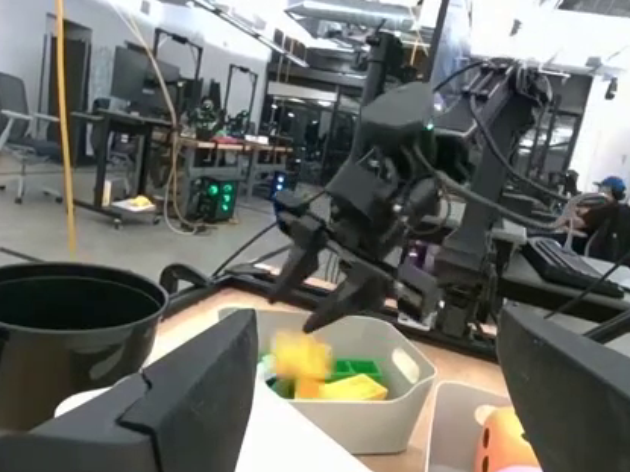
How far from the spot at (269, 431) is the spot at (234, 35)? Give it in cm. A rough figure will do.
approx 587 cm

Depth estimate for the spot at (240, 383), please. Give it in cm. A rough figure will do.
Approximately 9 cm.

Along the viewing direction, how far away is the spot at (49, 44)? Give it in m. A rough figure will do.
Roughly 5.51 m.

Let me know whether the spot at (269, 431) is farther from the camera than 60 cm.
no

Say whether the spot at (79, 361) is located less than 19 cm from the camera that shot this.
no

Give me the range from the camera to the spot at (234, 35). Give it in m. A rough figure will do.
Close to 5.61 m.

